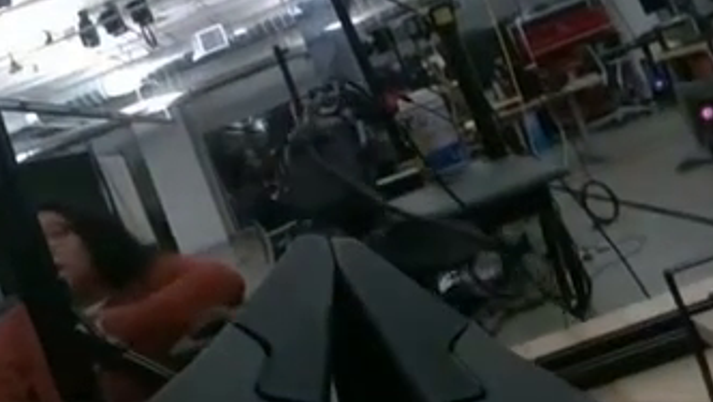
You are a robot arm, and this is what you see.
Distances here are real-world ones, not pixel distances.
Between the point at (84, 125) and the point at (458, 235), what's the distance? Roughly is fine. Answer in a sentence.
The segment joining the point at (84, 125) and the point at (458, 235) has a length of 14 ft.
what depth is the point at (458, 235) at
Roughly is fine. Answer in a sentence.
The distance between the camera and the point at (458, 235) comes out to 2 ft.
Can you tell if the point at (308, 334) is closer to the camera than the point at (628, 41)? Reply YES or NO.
YES
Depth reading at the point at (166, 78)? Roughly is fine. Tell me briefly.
The scene depth at the point at (166, 78) is 14 ft.
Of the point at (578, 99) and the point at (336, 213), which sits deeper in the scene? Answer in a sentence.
Looking at the point at (578, 99) and the point at (336, 213), the one further back is the point at (578, 99).
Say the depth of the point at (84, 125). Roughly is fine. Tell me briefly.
The scene depth at the point at (84, 125) is 14 ft.
